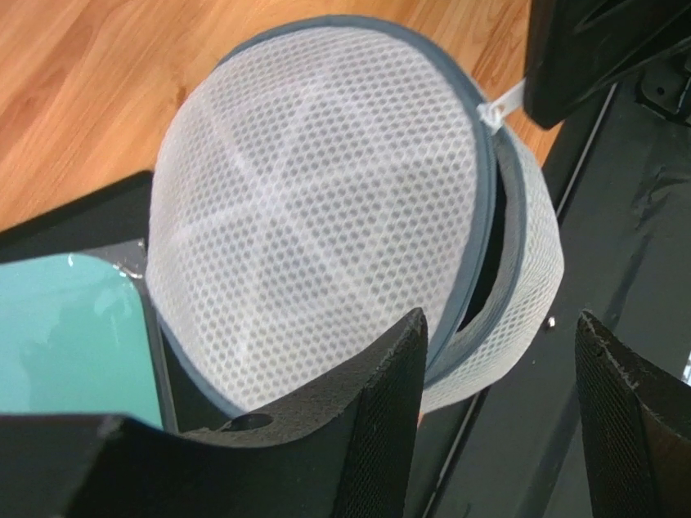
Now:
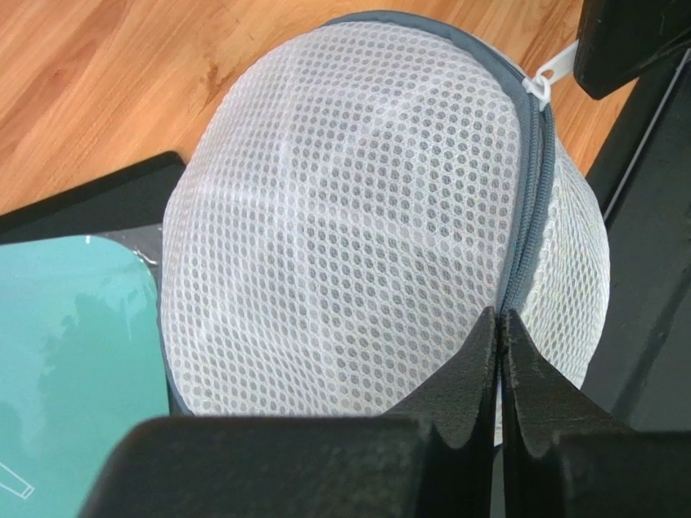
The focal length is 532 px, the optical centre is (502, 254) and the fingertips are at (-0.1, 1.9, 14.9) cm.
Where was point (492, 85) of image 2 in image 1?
[447, 90]
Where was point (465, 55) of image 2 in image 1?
[419, 58]
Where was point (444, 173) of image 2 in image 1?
[404, 181]
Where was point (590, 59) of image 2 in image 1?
[536, 95]
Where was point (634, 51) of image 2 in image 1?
[573, 86]
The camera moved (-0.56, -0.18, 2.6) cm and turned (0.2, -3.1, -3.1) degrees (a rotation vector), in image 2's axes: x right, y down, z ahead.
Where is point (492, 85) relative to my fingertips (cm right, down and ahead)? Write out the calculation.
Match in image 1: (447, 90)
Lens distortion: too large to triangulate
Estimated depth ~ 16.2 cm
Right of the camera = (x - centre x) * depth / focal length = (492 - 502) * 16.2 / 532 = -0.3 cm
Down from the camera = (y - centre y) * depth / focal length = (85 - 254) * 16.2 / 532 = -5.1 cm
From the fingertips = (right, down, depth) - fingertips = (-0.3, -5.1, 16.2) - (-0.1, 1.9, 14.9) = (-0.2, -7.0, 1.3) cm
Between the fingers? no
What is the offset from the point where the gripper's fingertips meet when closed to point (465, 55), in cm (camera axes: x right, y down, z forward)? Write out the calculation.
Match in image 1: (419, 58)
Lens distortion: small
Without the rotation = (419, 58) rotated by (-0.2, 3.1, 3.1) degrees = (459, 58)
Disparity in x = 459 - 465 = -6 px, too small to triangulate
Estimated depth ~ 17.1 cm
Right of the camera = (x - centre x) * depth / focal length = (465 - 502) * 17.1 / 532 = -1.2 cm
Down from the camera = (y - centre y) * depth / focal length = (55 - 254) * 17.1 / 532 = -6.4 cm
From the fingertips = (right, down, depth) - fingertips = (-1.2, -6.4, 17.1) - (-0.1, 1.9, 14.9) = (-1.1, -8.3, 2.2) cm
Between the fingers? no
